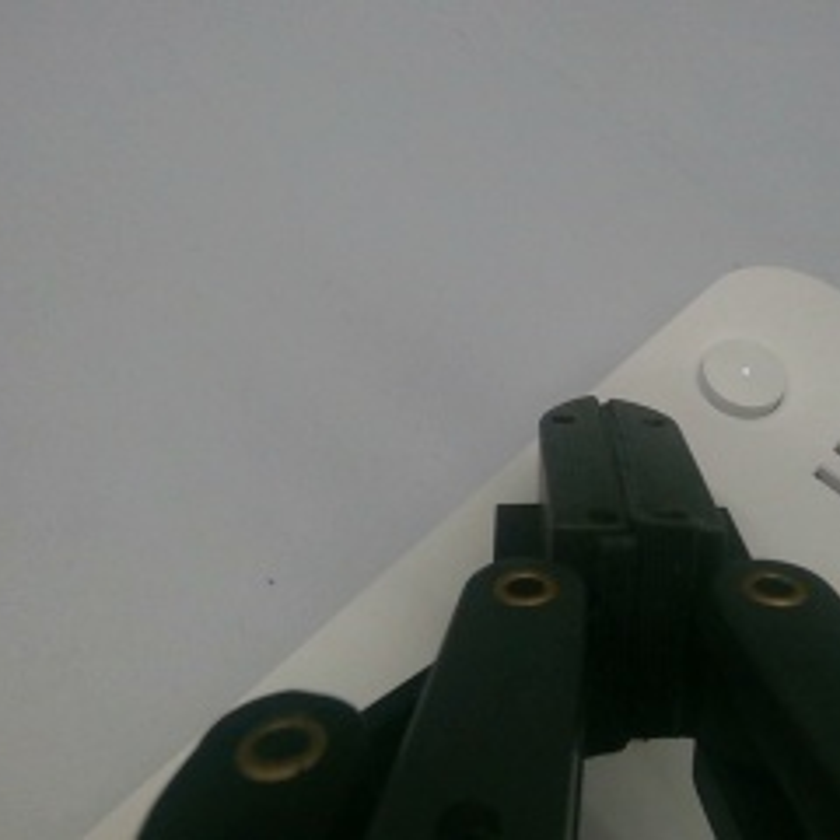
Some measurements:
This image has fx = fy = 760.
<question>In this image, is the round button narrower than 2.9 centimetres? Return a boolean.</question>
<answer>True</answer>
